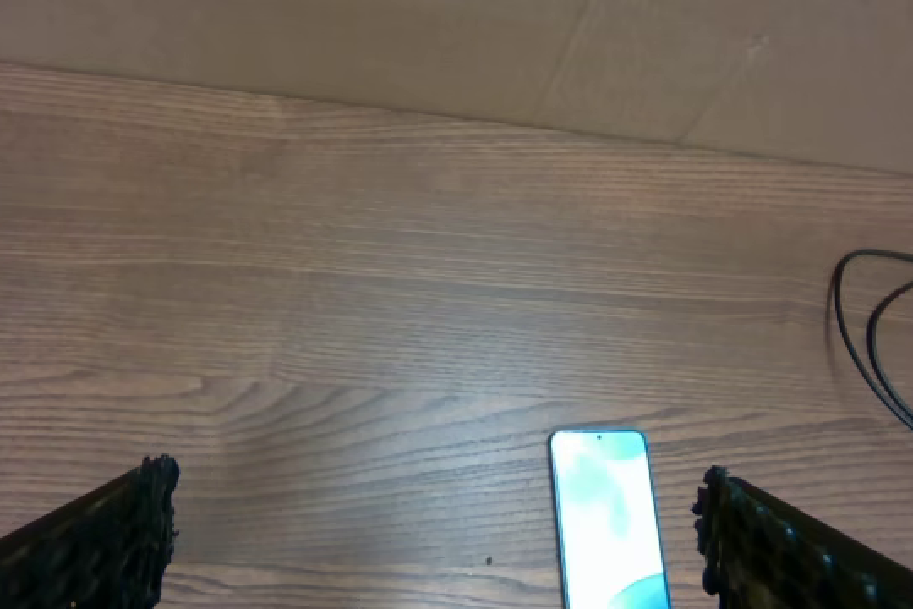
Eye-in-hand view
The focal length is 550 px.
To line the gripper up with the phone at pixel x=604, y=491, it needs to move 0.116 m right.
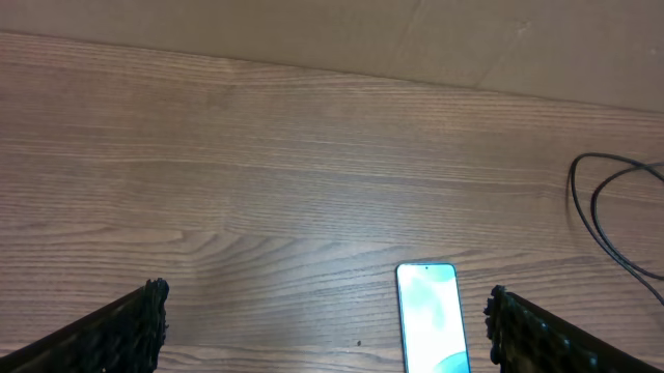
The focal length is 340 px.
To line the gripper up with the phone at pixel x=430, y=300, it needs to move 0.116 m right.
